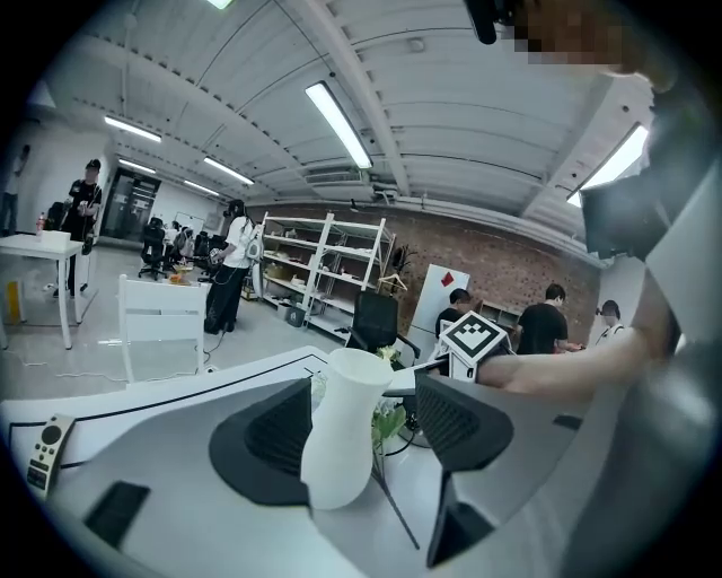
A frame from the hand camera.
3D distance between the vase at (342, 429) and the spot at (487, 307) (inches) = 110.3
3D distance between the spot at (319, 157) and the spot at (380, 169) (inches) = 42.6
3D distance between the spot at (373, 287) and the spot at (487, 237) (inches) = 79.8
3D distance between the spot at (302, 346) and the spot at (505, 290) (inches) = 121.8
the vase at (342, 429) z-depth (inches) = 5.2
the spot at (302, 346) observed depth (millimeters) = 2133
